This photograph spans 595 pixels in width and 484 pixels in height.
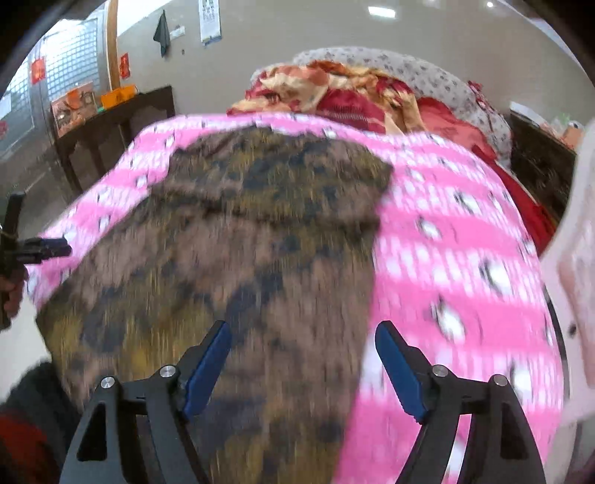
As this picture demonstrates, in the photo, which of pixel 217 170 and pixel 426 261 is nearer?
pixel 426 261

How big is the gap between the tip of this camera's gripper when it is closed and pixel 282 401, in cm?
6.7

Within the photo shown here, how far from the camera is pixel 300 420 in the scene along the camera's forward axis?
135mm

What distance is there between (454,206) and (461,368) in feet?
0.789

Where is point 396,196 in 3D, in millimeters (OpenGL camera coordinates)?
(153, 105, -328)

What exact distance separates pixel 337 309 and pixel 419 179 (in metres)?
0.285

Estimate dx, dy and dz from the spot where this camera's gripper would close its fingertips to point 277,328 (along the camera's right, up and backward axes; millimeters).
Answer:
(-20, -18, -60)

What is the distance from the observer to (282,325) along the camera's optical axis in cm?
19.0

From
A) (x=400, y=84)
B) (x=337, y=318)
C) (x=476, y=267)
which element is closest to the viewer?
(x=337, y=318)

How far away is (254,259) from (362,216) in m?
0.146

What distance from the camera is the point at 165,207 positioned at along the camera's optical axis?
317 millimetres

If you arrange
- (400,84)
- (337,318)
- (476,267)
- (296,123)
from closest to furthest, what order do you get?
(337,318) < (476,267) < (296,123) < (400,84)

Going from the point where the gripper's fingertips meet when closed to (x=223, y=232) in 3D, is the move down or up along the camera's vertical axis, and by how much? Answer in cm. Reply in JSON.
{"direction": "up", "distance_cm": 7.6}

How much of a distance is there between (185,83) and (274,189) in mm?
1760

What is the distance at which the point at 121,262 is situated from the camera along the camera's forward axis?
0.820 ft

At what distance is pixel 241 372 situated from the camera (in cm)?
16.2

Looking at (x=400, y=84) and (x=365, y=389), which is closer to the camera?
(x=365, y=389)

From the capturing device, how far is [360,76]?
2.218 ft

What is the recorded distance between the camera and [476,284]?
20.9 cm

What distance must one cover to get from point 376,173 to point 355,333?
0.875 feet

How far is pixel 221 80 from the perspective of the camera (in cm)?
114.9

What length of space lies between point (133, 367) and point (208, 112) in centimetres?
180.4

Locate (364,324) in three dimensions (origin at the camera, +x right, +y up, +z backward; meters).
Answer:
(0.056, -0.052, -0.187)

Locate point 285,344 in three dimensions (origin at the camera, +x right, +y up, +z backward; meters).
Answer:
(-0.011, -0.066, -0.179)

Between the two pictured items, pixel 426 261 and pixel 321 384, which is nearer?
pixel 321 384

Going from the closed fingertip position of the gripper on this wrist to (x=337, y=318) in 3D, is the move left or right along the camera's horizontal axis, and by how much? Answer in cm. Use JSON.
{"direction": "right", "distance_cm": 3.1}

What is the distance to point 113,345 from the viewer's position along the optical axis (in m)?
0.156
